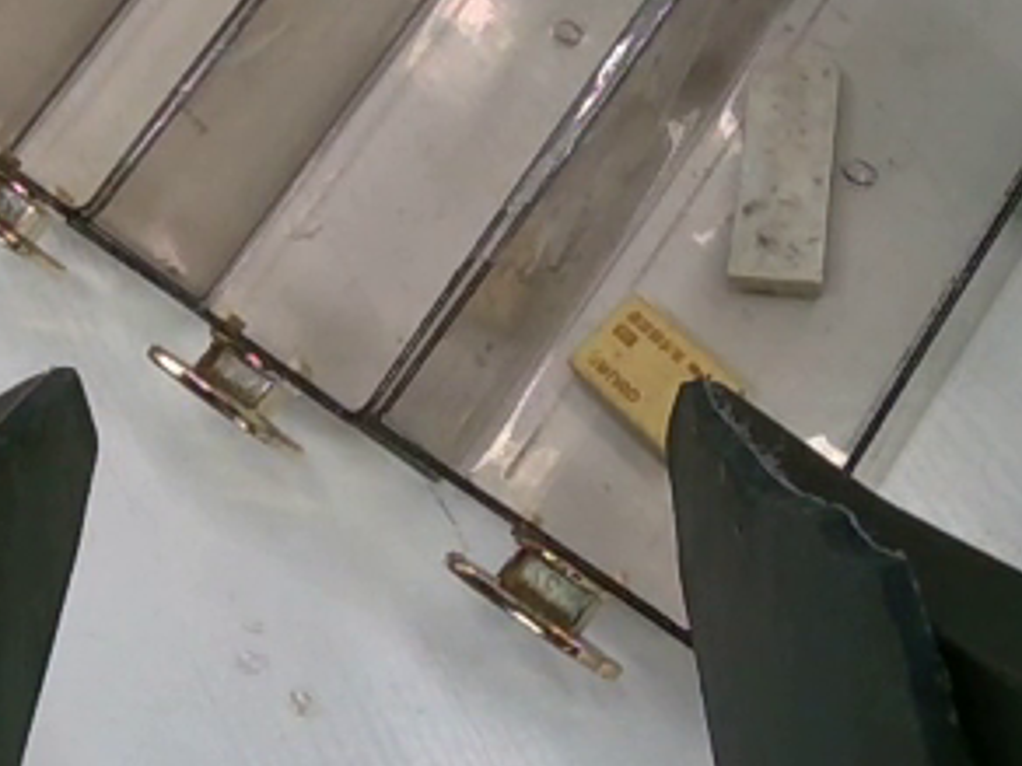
Operator: If the photo were rotated 360 degrees, which side would the small speckled white eraser block seen at x=778, y=225 end up on, right or left?
Robot: Right
Operator: The small speckled white eraser block seen at x=778, y=225 would fall on which page of a book spread, left or right, if the image is printed mirrored?
Robot: Left
